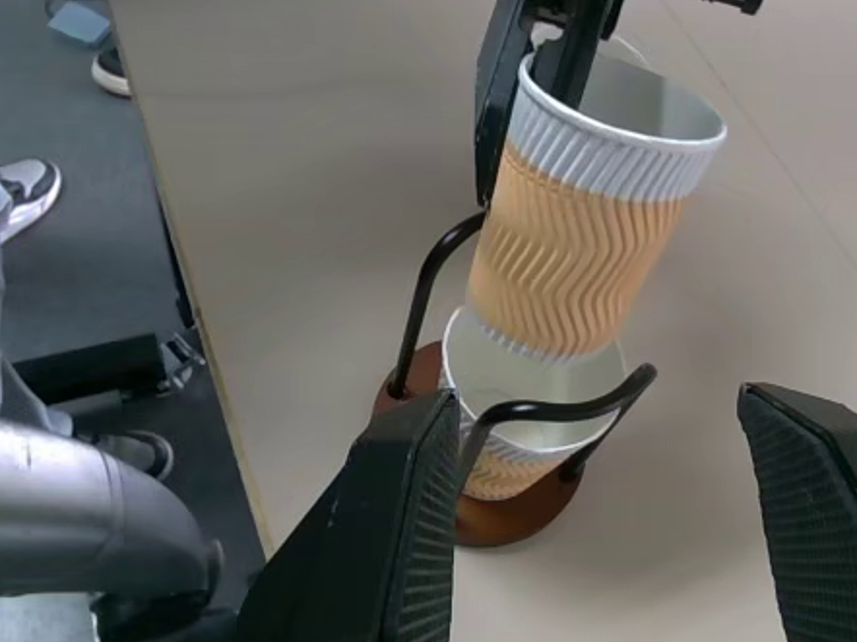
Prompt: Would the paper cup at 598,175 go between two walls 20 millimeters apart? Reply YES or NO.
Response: NO

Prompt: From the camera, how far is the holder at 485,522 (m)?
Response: ~0.332 meters

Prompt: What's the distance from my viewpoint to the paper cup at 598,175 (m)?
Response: ~0.212 meters

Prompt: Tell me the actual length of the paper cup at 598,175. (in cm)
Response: ~10.7 centimeters

